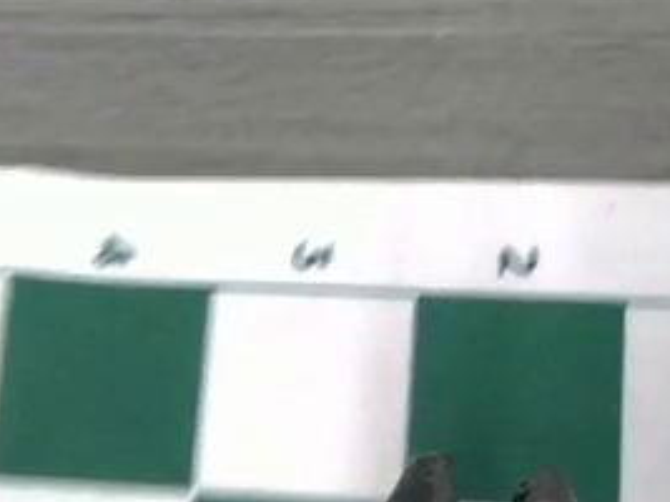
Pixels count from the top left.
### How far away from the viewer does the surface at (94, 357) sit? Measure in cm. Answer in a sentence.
The surface at (94, 357) sits 20.4 centimetres from the camera.

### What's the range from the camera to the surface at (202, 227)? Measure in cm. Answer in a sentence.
Relative to the camera, the surface at (202, 227) sits at a depth of 20.7 centimetres.

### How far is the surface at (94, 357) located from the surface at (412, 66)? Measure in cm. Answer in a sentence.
Measured in 3D, the distance from the surface at (94, 357) to the surface at (412, 66) is 7.9 centimetres.

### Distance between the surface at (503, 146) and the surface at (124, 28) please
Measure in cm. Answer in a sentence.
The real-world distance between the surface at (503, 146) and the surface at (124, 28) is approximately 7.9 centimetres.

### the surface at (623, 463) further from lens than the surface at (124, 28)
No

